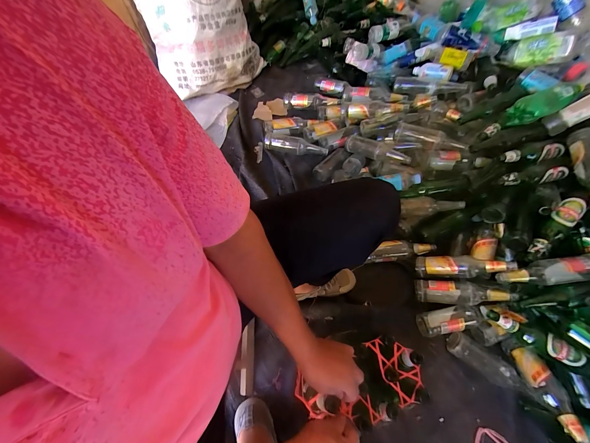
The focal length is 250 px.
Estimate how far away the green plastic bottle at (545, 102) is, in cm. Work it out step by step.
Edge pixels: (500, 121), (580, 86)
Real size ≈ 27.9 cm
Apparent size = sqrt((580 - 500)^2 + (121 - 86)^2) = 87 px
Depth = focal length * real size / apparent size = 250 * 27.9 / 87 = 80.2 cm
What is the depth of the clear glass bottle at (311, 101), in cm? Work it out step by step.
Edge pixels: (283, 101), (339, 100)
Real size ≈ 25.2 cm
Apparent size = sqrt((339 - 283)^2 + (101 - 100)^2) = 56 px
Depth = focal length * real size / apparent size = 250 * 25.2 / 56 = 112.5 cm
